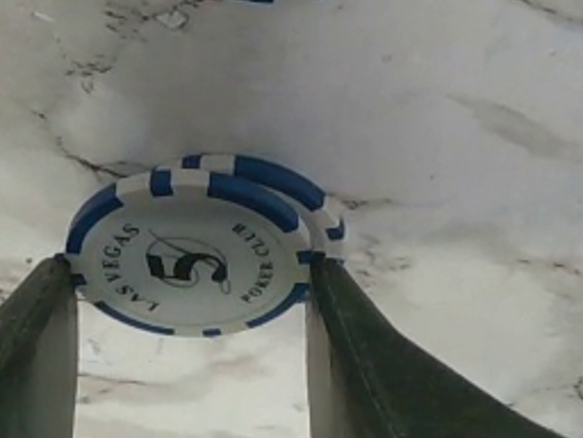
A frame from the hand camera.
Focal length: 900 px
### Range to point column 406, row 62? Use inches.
5.0 inches.

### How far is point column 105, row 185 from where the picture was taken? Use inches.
6.0 inches.

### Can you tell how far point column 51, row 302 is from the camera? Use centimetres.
12.1 centimetres.

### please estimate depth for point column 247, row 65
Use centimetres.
13.0 centimetres.

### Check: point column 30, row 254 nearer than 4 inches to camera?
No.

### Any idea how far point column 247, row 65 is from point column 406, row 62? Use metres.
0.023 metres.

